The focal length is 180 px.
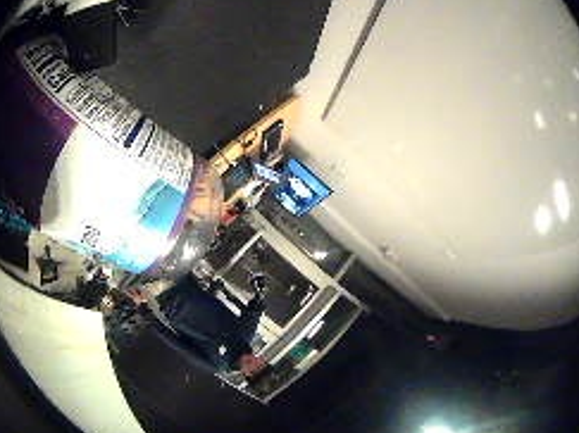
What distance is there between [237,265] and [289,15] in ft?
8.015

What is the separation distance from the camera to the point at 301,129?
103.0cm

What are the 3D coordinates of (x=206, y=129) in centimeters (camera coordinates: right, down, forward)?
(-23.6, -23.3, 43.4)

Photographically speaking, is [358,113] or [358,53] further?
[358,113]

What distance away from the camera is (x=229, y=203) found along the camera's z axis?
3.936ft

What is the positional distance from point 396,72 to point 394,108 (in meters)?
0.144

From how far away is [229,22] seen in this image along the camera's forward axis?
206 mm

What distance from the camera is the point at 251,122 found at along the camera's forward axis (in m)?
0.937

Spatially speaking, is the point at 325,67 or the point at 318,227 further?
the point at 318,227

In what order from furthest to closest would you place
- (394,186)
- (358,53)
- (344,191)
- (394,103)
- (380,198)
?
(344,191) > (380,198) > (394,186) > (394,103) > (358,53)

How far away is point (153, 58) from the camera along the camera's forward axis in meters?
0.169

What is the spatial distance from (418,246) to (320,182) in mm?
834

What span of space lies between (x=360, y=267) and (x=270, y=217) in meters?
1.436

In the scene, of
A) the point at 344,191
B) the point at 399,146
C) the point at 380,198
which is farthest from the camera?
the point at 344,191

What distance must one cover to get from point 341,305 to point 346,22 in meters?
2.869

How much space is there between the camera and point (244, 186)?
1.179 meters

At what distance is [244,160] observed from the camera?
853 millimetres

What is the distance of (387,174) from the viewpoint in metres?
0.848

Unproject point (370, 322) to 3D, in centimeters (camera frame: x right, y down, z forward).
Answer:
(130.0, 180.9, 270.3)

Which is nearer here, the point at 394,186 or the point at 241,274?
the point at 394,186

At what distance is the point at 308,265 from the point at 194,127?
2.019 metres

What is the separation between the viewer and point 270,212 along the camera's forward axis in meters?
2.309

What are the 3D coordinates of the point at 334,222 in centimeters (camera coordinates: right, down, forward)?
(45.3, 6.8, 181.1)
